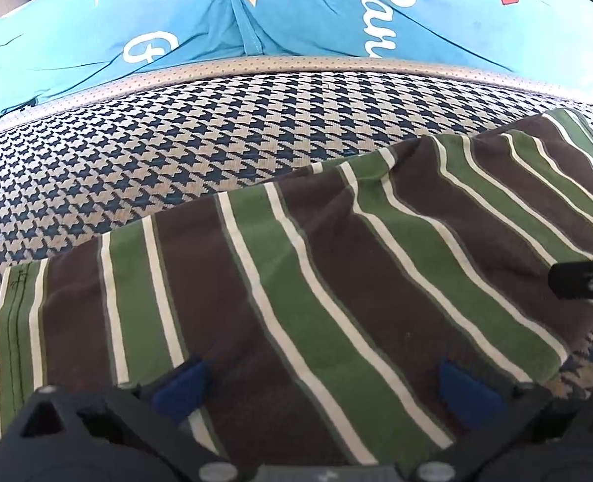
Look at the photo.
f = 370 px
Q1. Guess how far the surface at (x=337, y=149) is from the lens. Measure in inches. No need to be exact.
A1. Roughly 11 inches

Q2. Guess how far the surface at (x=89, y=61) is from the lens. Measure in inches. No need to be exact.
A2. Roughly 15 inches

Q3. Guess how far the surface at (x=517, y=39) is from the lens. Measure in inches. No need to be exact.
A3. Roughly 15 inches

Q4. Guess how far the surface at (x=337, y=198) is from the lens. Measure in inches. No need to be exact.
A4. Roughly 8 inches

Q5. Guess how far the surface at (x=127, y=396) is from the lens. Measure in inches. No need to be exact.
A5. Roughly 3 inches

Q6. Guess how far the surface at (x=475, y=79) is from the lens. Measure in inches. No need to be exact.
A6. Roughly 15 inches

